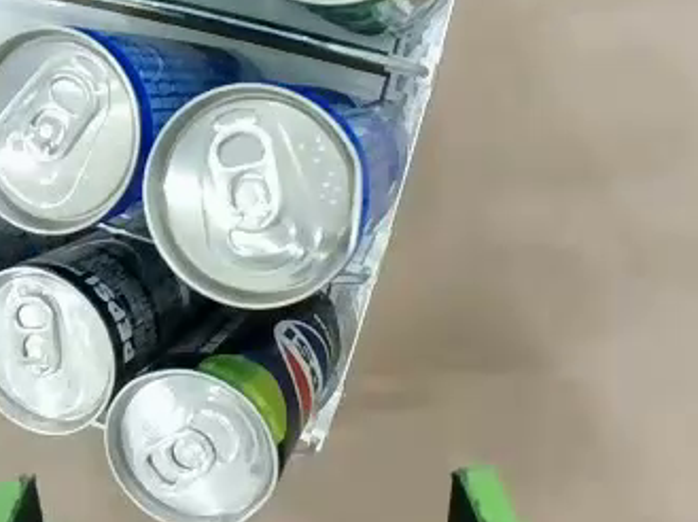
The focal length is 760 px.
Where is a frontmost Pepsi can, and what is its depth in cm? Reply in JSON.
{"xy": [192, 446], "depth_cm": 20.9}
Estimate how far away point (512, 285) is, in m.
0.301
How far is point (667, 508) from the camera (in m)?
0.302
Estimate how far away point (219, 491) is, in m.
0.212
